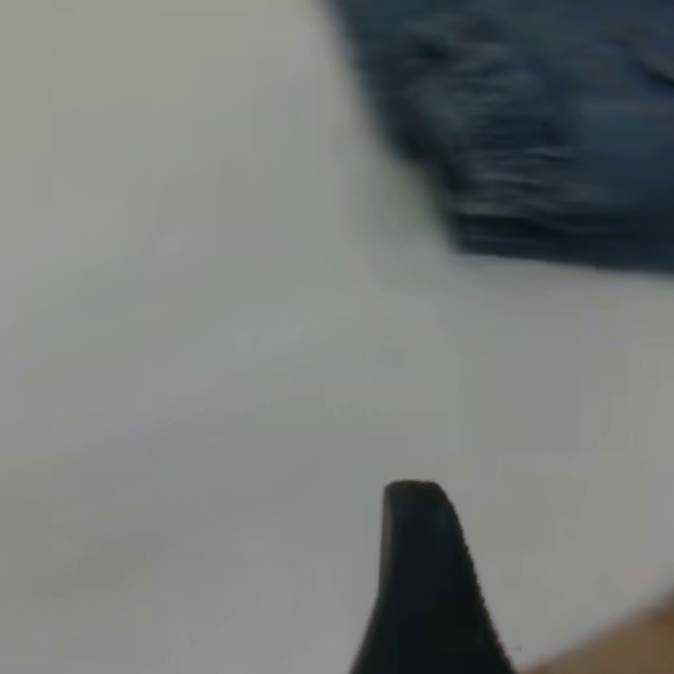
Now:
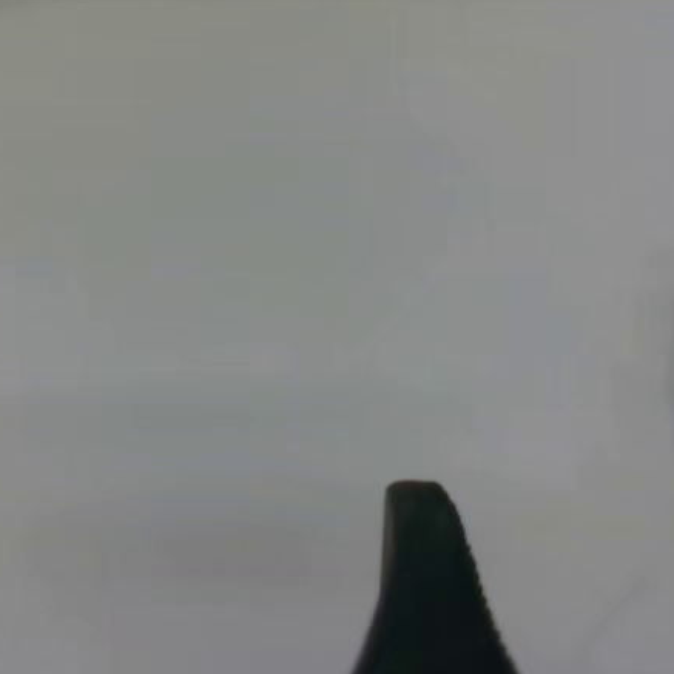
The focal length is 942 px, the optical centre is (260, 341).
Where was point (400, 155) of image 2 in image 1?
[42, 60]
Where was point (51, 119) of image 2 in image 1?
out of view
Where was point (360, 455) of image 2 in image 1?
[101, 405]
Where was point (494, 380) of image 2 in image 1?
[211, 278]
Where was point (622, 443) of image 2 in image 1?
[347, 300]
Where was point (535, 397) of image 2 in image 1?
[255, 282]
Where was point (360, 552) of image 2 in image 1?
[131, 506]
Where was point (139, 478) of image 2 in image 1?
out of view
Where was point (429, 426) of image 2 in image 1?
[161, 349]
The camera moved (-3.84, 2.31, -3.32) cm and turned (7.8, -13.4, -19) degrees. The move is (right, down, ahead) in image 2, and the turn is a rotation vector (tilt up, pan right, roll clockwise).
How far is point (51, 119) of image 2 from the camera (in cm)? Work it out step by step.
In image 1: out of view, so can't triangulate
Depth by eye ≈ 63.8 cm
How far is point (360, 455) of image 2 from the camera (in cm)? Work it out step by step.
In image 1: (101, 405)
Lens distortion: small
Without the rotation = (101, 405) rotated by (-7.8, 13.4, 19) degrees = (285, 513)
Parallax in x = 285 - 360 = -75 px
Pixels from centre = 285 - 260 = 25 px
Depth = (focal length * move right - pixels from centre * move ahead) / parallax = (942 * (-3.84) - 25 * (-3.32)) / (-75) = (-3617.28 - (-83)) / (-75) = -3534.28 / (-75) = 47.1 cm
